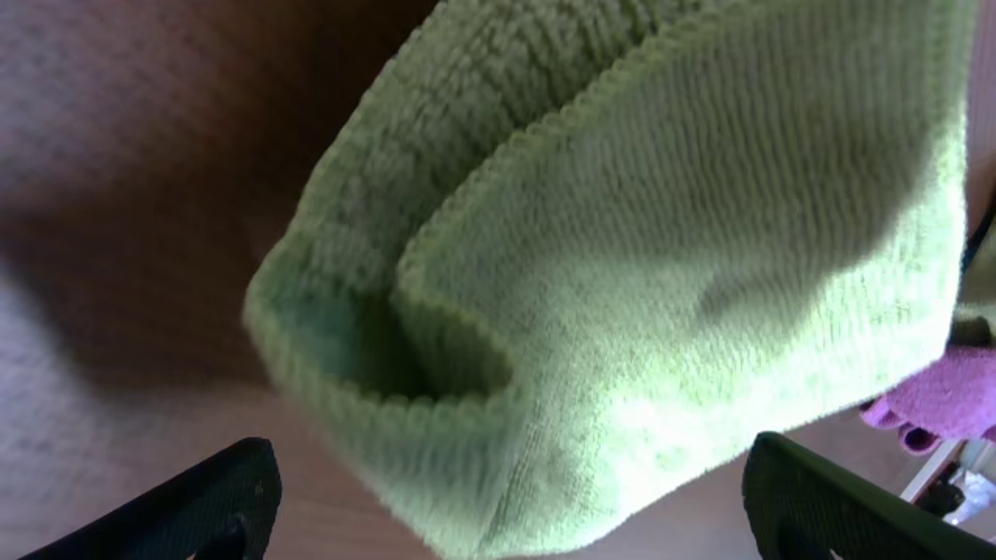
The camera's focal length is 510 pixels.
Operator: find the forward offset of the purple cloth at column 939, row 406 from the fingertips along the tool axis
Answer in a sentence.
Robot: Along the gripper's pointing direction, the purple cloth lies ahead of the fingertips by 8.3 inches.
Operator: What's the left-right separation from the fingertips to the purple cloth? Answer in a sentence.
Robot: Measured sideways from the fingers, the position of the purple cloth is 12.3 inches right.
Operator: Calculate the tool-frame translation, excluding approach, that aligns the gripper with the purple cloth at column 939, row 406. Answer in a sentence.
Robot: Aligning the claw with the purple cloth at column 939, row 406 in the end effector's frame takes 12.3 inches right and 6.5 inches down.
